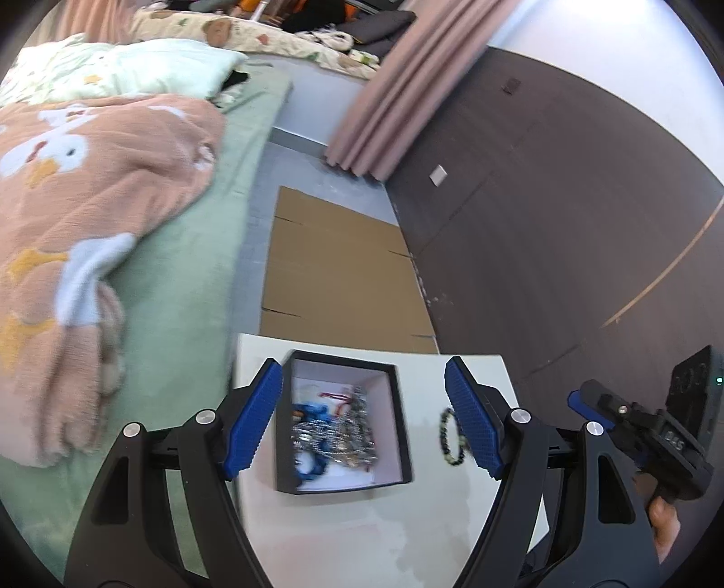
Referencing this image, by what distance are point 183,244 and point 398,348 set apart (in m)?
0.844

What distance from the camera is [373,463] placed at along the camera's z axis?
247 millimetres

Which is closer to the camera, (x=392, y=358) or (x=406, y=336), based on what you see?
(x=392, y=358)

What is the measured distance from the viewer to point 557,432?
0.065 meters

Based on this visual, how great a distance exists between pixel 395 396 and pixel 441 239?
1.086m

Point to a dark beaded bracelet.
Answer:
[449,437]

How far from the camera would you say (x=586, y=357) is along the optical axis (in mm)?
579

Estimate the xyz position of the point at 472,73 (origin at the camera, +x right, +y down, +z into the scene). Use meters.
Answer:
(0.642, -1.269, 1.162)

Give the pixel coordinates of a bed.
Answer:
(190, 253)

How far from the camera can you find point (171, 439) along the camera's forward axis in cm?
6.2

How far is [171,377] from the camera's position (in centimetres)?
20.3

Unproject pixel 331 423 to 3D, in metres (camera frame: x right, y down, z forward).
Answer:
(-0.029, 0.127, 0.243)

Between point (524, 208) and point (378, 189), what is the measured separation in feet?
3.476

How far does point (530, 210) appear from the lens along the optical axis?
2.752 feet

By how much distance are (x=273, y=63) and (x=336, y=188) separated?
84.5 centimetres

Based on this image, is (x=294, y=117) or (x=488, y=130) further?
(x=294, y=117)

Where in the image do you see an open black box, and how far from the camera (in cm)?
(344, 423), 25.8 cm

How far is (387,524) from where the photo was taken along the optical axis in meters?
0.210

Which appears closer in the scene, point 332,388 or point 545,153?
point 332,388

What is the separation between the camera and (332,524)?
190mm
